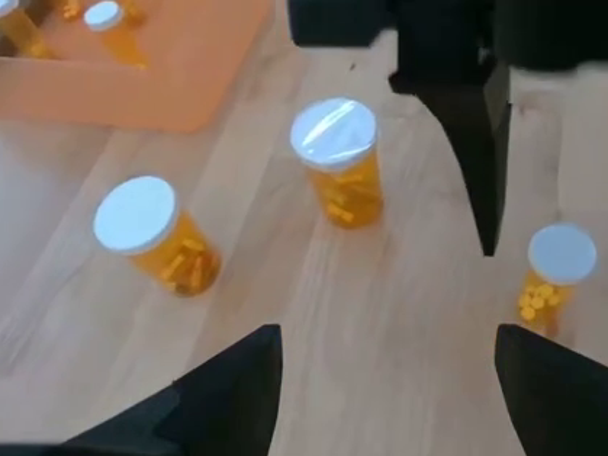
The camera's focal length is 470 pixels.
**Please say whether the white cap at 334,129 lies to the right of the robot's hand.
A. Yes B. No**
B. No

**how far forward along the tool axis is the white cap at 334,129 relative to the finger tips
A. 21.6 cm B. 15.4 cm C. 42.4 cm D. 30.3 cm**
B. 15.4 cm

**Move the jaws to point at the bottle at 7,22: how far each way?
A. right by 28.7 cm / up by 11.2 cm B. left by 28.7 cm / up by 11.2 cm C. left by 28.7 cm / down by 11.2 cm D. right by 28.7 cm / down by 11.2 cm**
B. left by 28.7 cm / up by 11.2 cm

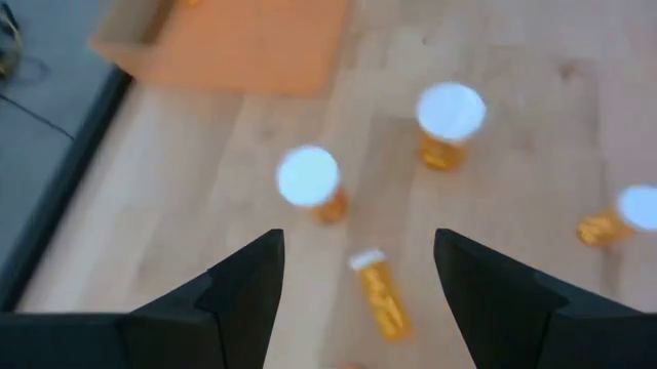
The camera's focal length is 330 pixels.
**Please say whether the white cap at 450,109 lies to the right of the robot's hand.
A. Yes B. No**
A. Yes

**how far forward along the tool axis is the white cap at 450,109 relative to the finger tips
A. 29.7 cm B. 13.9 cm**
B. 13.9 cm

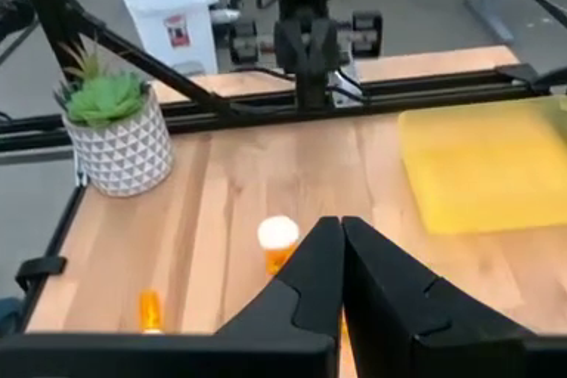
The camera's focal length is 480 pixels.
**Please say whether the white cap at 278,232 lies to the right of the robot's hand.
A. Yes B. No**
B. No

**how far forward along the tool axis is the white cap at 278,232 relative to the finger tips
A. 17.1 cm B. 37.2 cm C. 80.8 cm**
B. 37.2 cm

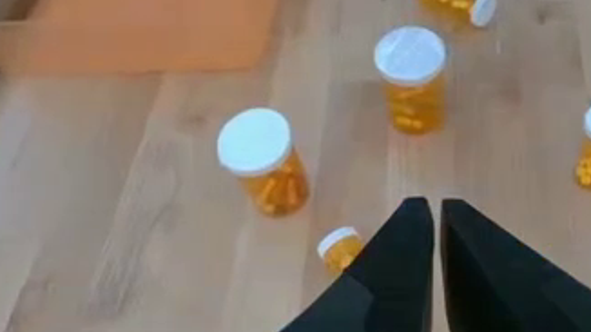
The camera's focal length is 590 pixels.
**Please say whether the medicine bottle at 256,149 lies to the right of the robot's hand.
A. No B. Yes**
A. No

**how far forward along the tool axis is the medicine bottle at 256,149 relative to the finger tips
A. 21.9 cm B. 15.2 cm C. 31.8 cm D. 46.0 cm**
A. 21.9 cm

